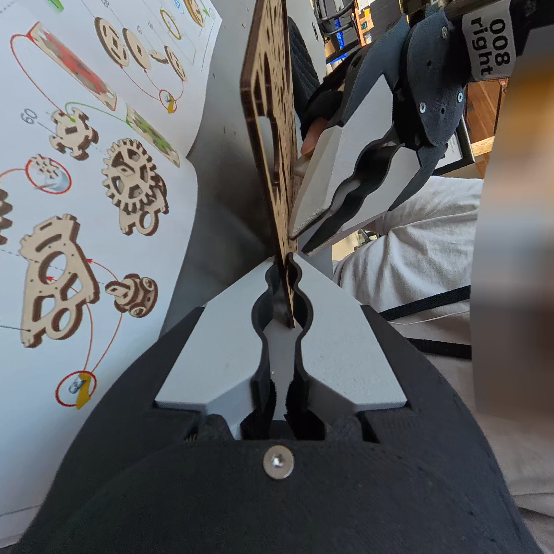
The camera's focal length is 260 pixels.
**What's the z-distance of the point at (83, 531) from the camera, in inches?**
roughly 1.7 inches

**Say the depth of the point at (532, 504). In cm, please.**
roughly 21.2 centimeters

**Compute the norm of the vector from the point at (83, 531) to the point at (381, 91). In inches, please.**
roughly 7.8 inches

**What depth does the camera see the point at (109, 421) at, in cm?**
roughly 6.2 centimeters

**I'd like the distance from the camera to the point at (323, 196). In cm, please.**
roughly 14.4 centimeters

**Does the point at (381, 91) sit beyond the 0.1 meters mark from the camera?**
yep

